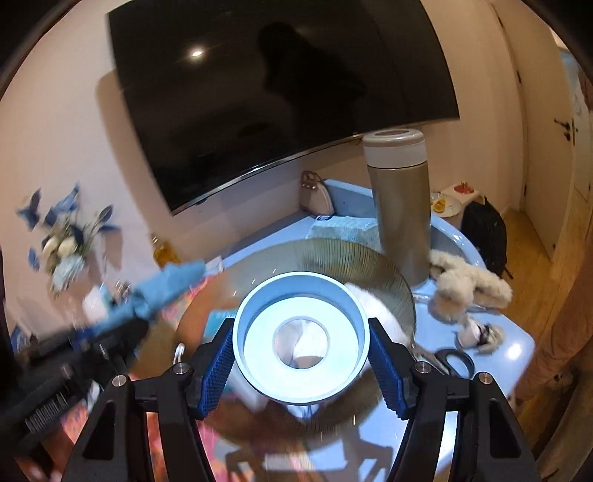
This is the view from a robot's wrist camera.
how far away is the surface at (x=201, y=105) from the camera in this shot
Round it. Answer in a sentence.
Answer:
In this image, the depth of the surface at (x=201, y=105) is roughly 31 centimetres.
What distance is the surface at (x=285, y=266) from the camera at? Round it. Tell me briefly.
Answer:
The surface at (x=285, y=266) is at a depth of 35 centimetres.
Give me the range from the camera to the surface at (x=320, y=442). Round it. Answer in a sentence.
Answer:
Looking through the camera, the surface at (x=320, y=442) is about 17 centimetres away.
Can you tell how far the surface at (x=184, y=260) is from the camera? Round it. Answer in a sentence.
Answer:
The camera's distance to the surface at (x=184, y=260) comes out to 52 centimetres.
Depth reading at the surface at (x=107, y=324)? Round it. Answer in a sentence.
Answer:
Along the camera's viewing axis, the surface at (x=107, y=324) is 11 centimetres out.
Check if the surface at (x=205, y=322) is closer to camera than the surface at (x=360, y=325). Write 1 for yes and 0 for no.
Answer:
0
